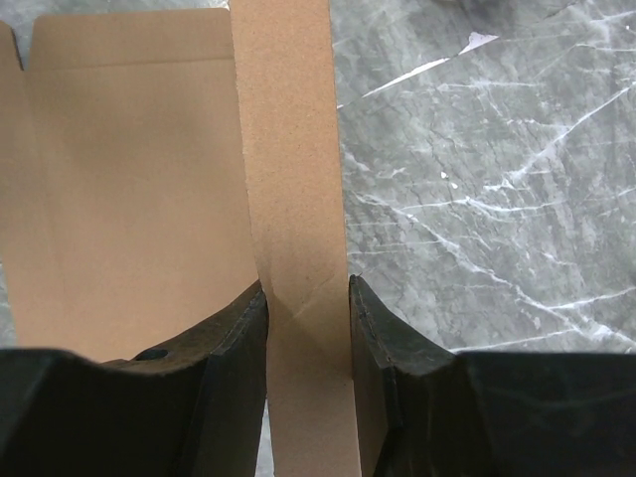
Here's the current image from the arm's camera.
From this vantage point, how far off is pixel 521,68 in mm?
263

Is pixel 333,98 more remote from the camera than pixel 380,98?
no

How far from the camera would you say pixel 495,167 is in mm?
269

Pixel 53,246 or pixel 151,376: which one is nearer the camera?
pixel 151,376

Where along the depth axis is pixel 62,37, counting from the camera in mm?
222

